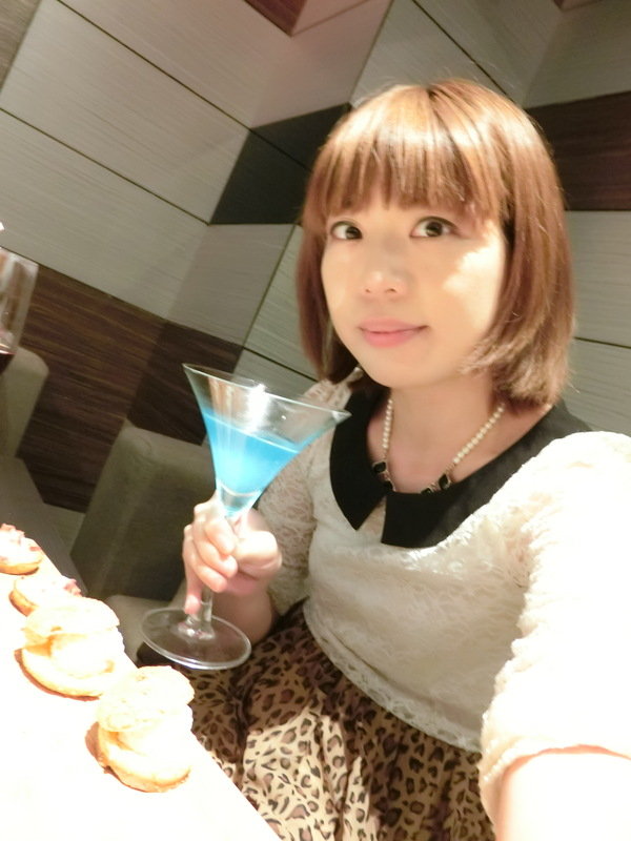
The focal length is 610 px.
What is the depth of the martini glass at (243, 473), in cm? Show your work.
Edge pixels: (264, 385), (178, 665)
Physical size ~ 20.0 cm
Apparent size = sqrt((264 - 178)**2 + (665 - 385)**2) = 293 px
Distance = focal length * physical size / apparent size = 610 * 20.0 / 293 = 41.6 cm
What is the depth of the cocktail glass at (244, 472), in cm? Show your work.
Edge pixels: (267, 387), (173, 663)
Physical size ~ 19.9 cm
Apparent size = sqrt((267 - 173)**2 + (663 - 387)**2) = 292 px
Distance = focal length * physical size / apparent size = 610 * 19.9 / 292 = 41.6 cm
